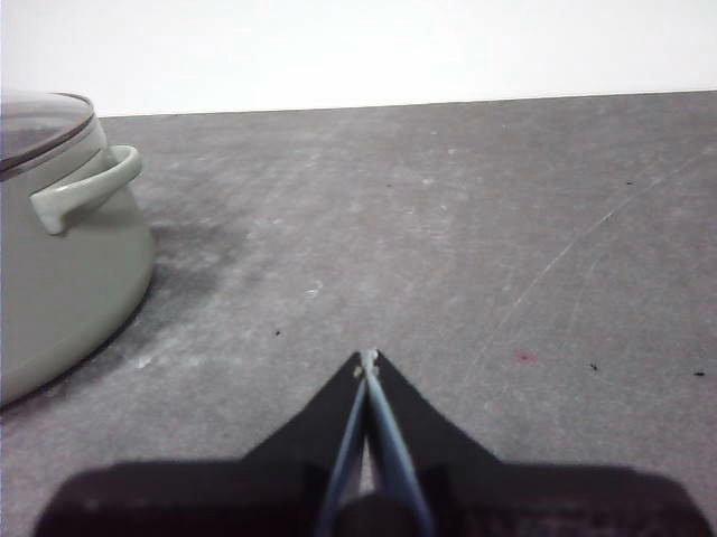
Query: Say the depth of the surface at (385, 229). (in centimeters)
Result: ~44.2 cm
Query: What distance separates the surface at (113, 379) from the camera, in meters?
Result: ~0.319 m
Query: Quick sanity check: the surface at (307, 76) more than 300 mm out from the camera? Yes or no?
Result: Yes
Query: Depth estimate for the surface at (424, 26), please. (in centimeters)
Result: ~69.1 cm
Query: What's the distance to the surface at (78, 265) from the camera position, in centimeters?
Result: ~29.7 cm
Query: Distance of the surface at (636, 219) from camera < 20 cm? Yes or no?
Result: No
